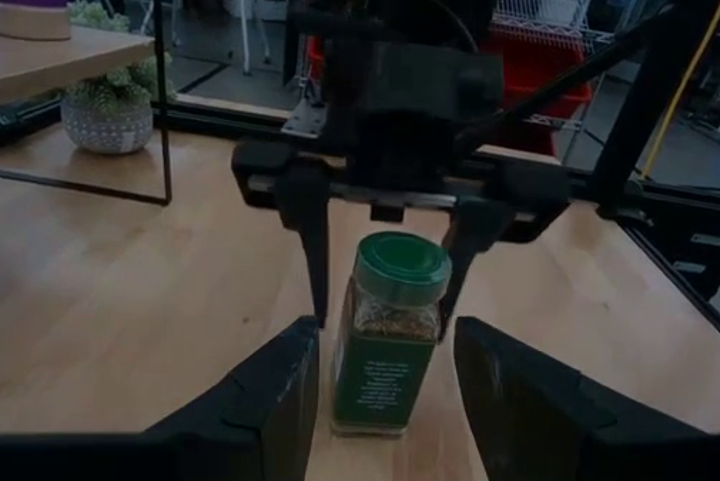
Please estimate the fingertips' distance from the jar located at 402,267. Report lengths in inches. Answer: approximately 3.6 inches
